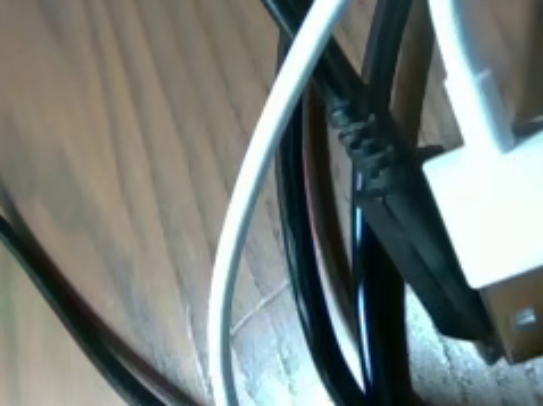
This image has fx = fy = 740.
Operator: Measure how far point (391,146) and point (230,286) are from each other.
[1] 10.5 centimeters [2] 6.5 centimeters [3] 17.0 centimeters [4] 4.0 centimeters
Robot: 4
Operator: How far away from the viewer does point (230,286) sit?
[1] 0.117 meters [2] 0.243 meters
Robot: 1
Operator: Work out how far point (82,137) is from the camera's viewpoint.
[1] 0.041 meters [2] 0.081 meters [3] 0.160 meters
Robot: 3
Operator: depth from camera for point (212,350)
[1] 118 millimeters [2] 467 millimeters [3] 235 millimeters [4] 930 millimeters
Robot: 1
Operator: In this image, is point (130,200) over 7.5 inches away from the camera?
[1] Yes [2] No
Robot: 2
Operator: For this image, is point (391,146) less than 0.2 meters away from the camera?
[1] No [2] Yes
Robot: 2
